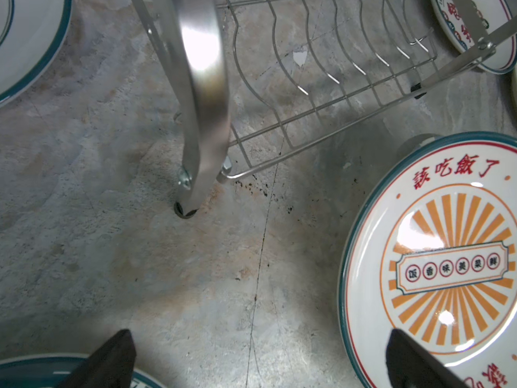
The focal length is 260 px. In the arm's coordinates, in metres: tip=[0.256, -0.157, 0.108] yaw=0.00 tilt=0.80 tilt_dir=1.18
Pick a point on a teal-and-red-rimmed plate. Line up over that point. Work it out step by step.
Teal-and-red-rimmed plate: pixel (2, 387)
Spot straight below the gripper: (206, 305)
Offset right in the picture ≈ -0.100 m
Offset up in the picture ≈ -0.027 m
Picture right, in the arm's axes = (cos(yaw), sin(yaw)) = (cos(0.00), sin(0.00)) = (1.000, 0.000)
Picture up, in the arm's axes = (-sin(yaw), cos(yaw)) = (0.000, 1.000)
Move = offset right · picture right + offset up · picture up = -0.100 · (1.000, 0.000) + (-0.027) · (0.000, 1.000) = (-0.100, -0.027) m
Target = tip + move = (0.256, -0.157) + (-0.100, -0.027) = (0.156, -0.184) m
Distance to move = √((-0.100)² + (-0.027)²) = 0.104 m
Already lined up (within 0.02 m)? 0.104 ≥ 0.02, so no
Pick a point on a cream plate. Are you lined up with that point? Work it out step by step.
Cream plate: pixel (461, 225)
Spot straight below the gripper: (206, 305)
Offset right in the picture ≈ 0.174 m
Offset up in the picture ≈ 0.050 m
Picture right, in the arm's axes = (cos(yaw), sin(yaw)) = (cos(0.00), sin(0.00)) = (1.000, 0.000)
Picture up, in the arm's axes = (-sin(yaw), cos(yaw)) = (0.000, 1.000)
Move = offset right · picture right + offset up · picture up = 0.174 · (1.000, 0.000) + 0.050 · (0.000, 1.000) = (0.174, 0.050) m
Target = tip + move = (0.256, -0.157) + (0.174, 0.050) = (0.430, -0.107) m
Distance to move = √(0.174² + 0.050²) = 0.181 m
Lined up (within 0.02 m)? 0.181 ≥ 0.02, so no
